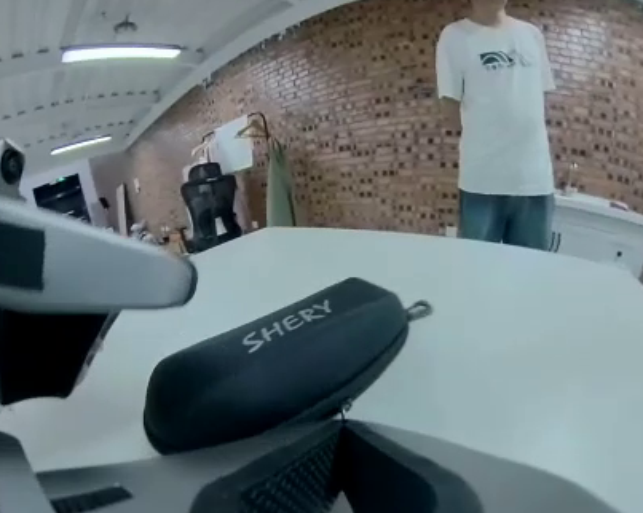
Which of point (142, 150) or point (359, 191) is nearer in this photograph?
point (359, 191)

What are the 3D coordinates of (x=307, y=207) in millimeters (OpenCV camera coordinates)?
(-153, -517, 2594)

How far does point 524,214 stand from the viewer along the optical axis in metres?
0.753

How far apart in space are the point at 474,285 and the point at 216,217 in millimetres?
2285

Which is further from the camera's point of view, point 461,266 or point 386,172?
point 386,172

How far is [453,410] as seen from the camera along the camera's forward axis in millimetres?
114

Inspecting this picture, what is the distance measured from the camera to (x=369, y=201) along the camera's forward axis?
2.171m

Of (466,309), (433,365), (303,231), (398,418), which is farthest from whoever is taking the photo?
(303,231)

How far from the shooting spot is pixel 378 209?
2.146 m

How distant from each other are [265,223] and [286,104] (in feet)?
4.485

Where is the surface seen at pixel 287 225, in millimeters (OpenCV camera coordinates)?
(-308, -290, 2260)

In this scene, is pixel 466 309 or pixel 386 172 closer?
pixel 466 309

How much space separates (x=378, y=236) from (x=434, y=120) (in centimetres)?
171.6

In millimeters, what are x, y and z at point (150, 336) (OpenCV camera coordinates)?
(-199, 84, 239)

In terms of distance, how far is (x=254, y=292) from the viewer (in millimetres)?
305

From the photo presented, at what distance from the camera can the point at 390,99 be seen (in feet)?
5.858

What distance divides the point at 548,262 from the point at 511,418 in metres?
0.309

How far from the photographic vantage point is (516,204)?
2.506 feet

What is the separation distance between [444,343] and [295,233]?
0.449 metres

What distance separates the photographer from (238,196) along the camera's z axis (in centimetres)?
313.9

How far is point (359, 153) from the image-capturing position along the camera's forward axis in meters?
2.082

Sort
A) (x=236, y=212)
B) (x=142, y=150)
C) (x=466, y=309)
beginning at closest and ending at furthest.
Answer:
1. (x=466, y=309)
2. (x=236, y=212)
3. (x=142, y=150)

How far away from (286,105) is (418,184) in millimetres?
1529
